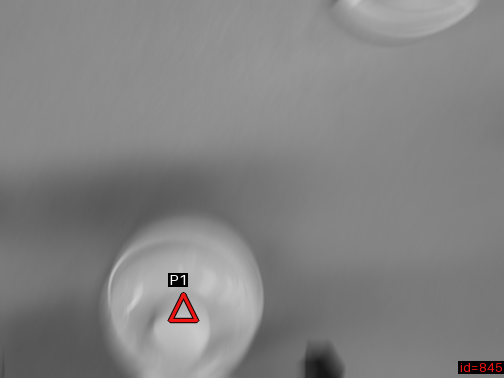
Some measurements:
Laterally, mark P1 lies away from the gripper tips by 10mm right.
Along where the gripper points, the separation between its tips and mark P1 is 20mm.
